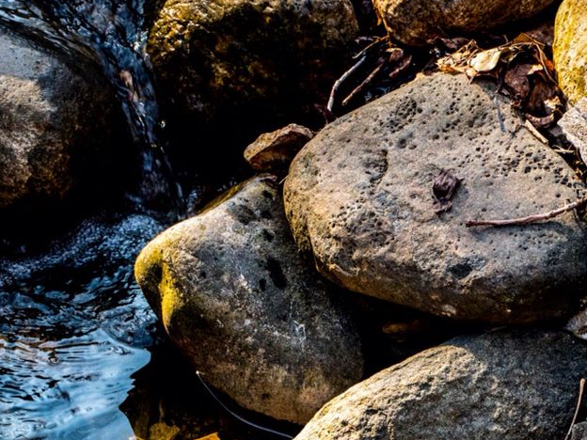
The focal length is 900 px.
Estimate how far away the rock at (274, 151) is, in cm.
416.8
